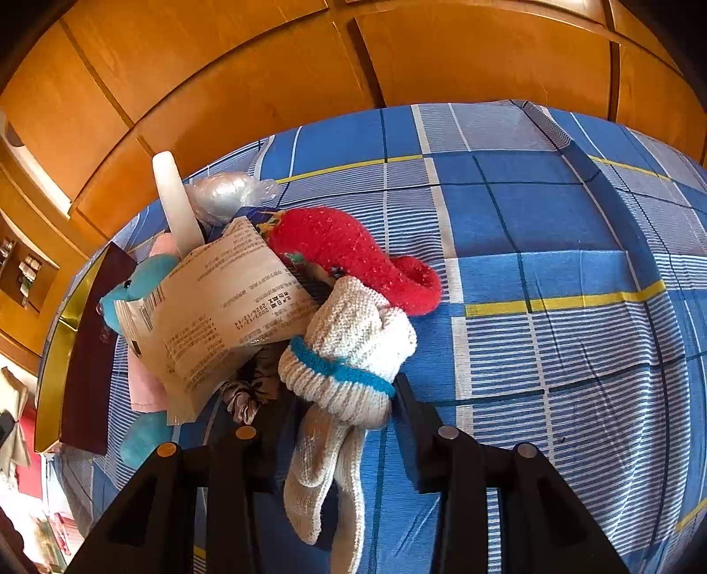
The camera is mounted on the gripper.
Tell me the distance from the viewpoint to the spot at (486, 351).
11.4 centimeters
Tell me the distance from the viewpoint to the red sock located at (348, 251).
11.6 centimeters
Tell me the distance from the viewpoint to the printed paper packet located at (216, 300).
11.7 centimeters
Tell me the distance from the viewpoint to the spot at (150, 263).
14.0 centimeters
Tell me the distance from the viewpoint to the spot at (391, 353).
9.4 centimeters
